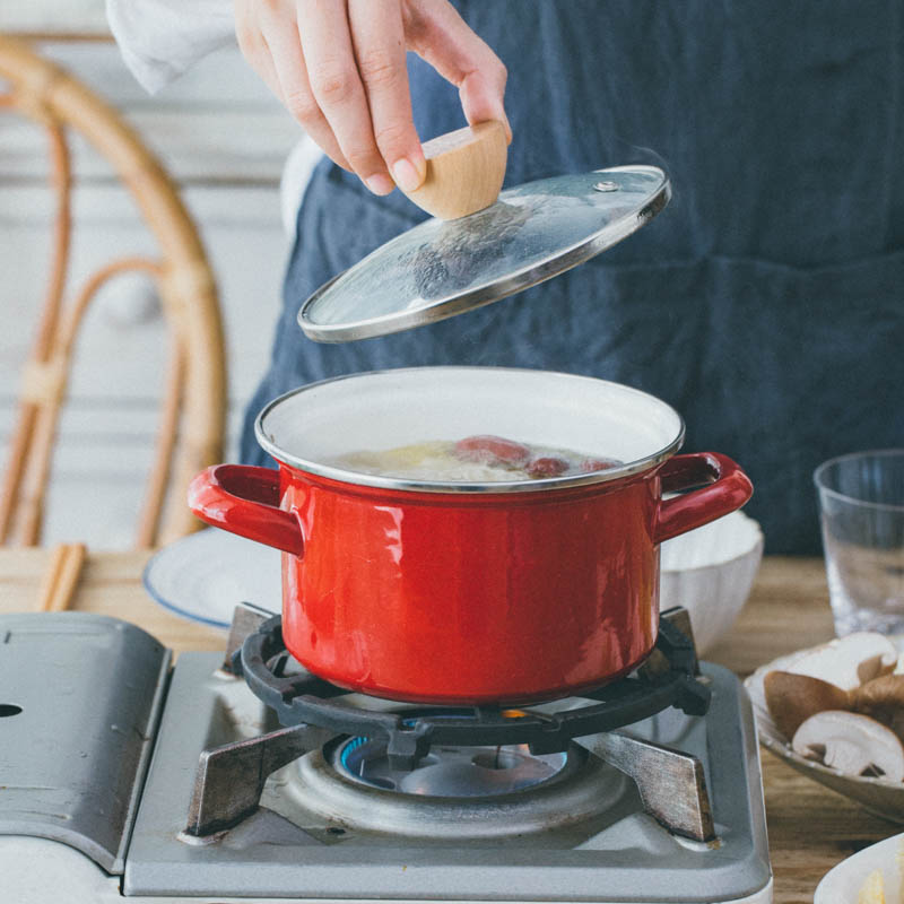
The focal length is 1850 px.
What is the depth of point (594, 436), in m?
0.90
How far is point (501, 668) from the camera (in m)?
0.79
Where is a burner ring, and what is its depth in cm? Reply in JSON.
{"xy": [476, 722], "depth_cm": 77.3}
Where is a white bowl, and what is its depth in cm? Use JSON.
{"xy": [711, 574], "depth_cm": 99.0}
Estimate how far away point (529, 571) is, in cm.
77.7
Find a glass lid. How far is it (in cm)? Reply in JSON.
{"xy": [485, 251], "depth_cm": 80.0}
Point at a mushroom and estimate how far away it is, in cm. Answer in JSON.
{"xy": [849, 660], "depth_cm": 90.6}
